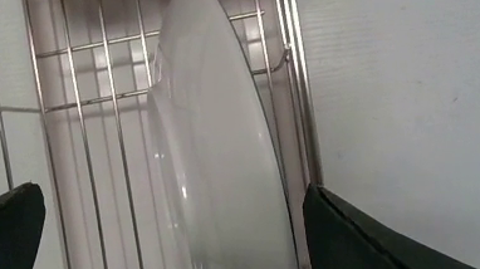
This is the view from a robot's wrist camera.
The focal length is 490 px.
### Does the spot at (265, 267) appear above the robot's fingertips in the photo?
No.

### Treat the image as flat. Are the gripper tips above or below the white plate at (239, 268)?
The gripper tips appear above the white plate at (239, 268) in the image.

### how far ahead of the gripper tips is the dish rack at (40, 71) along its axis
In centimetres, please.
20.0 centimetres along the approach axis.

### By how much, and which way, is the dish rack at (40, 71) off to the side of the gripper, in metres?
Around 0.114 metres left.

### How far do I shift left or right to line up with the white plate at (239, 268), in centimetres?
It comes to 2.2 centimetres right.

